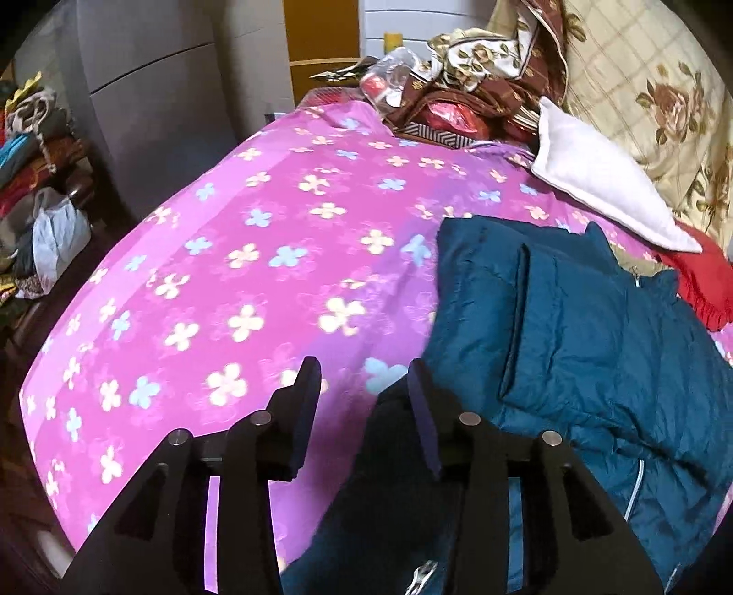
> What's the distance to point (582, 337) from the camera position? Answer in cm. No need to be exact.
15
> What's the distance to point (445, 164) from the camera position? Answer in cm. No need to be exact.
45
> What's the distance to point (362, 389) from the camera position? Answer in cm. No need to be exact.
22
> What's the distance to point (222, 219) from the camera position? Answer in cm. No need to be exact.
36
